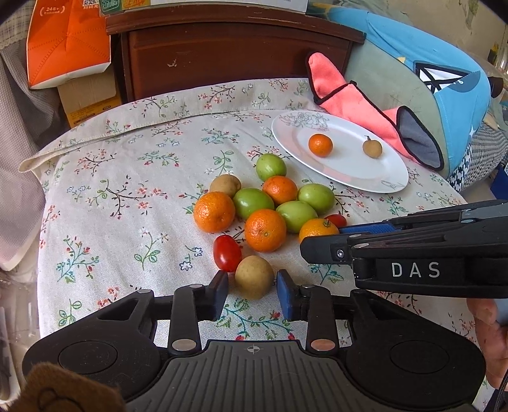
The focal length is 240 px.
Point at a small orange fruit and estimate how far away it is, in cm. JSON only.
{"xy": [265, 226], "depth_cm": 17.2}
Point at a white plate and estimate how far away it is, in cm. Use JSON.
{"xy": [348, 166], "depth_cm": 27.7}
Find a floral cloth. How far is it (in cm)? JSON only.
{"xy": [124, 181], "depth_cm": 22.2}
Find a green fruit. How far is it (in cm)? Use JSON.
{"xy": [295, 212], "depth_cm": 19.1}
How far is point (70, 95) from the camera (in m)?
0.30
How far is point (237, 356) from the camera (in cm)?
5.7
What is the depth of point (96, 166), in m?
0.23
